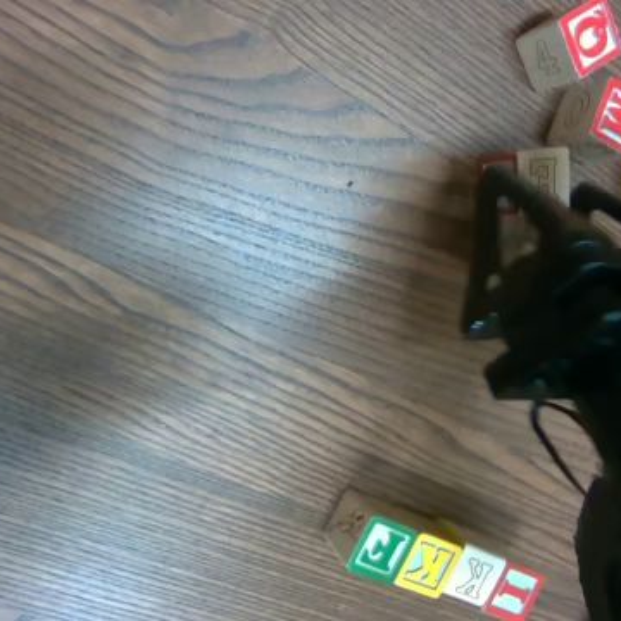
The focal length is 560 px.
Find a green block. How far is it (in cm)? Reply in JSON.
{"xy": [385, 544], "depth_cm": 27.1}
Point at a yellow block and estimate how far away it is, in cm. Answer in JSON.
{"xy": [426, 570], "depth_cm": 28.1}
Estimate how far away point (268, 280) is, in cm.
26.7
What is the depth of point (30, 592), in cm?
25.5
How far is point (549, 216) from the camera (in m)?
0.210
